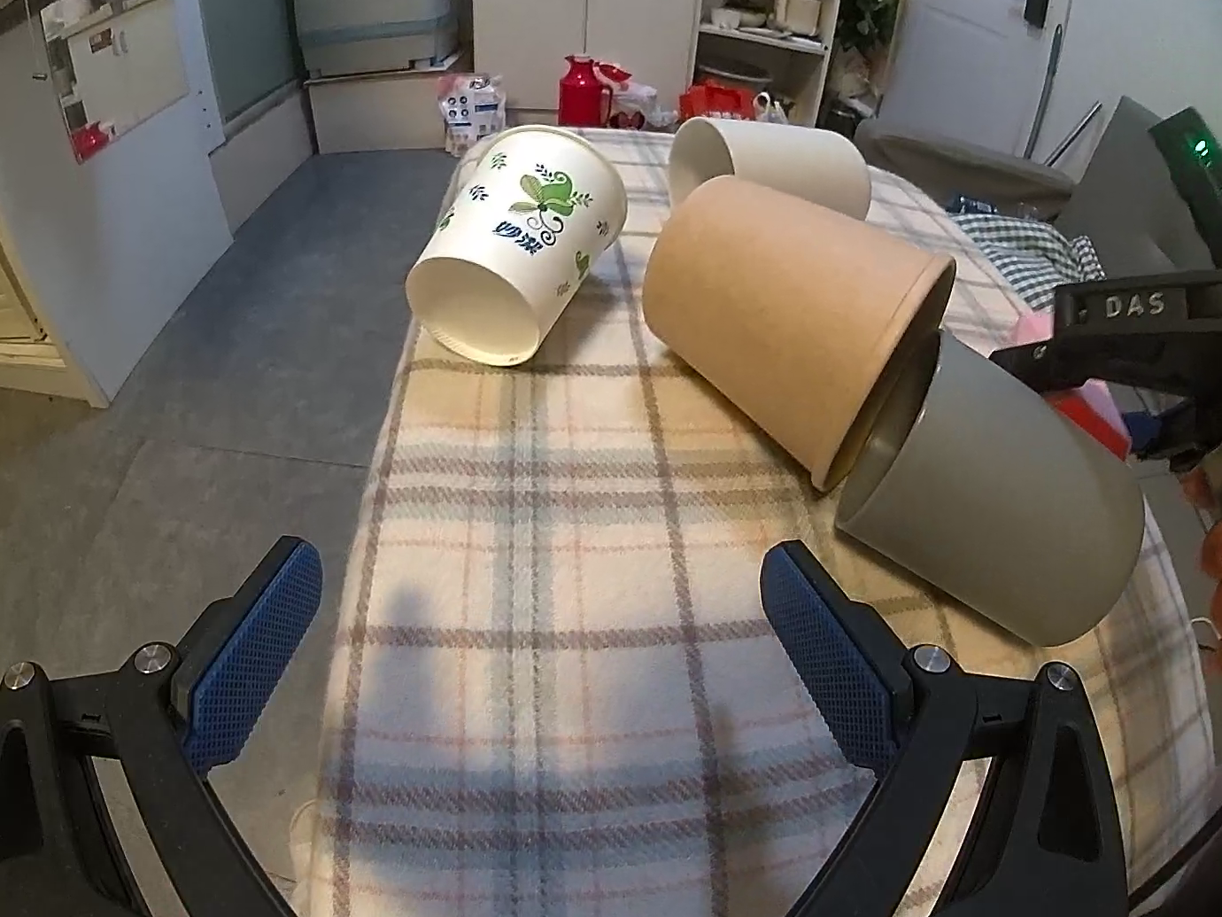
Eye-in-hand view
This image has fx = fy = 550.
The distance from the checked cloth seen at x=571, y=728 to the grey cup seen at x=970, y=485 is 4.8 in.
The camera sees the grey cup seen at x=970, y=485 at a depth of 4.2 in.
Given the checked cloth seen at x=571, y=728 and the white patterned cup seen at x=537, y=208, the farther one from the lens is the white patterned cup.
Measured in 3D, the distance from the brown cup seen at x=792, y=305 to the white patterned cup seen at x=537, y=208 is 3.7 in.
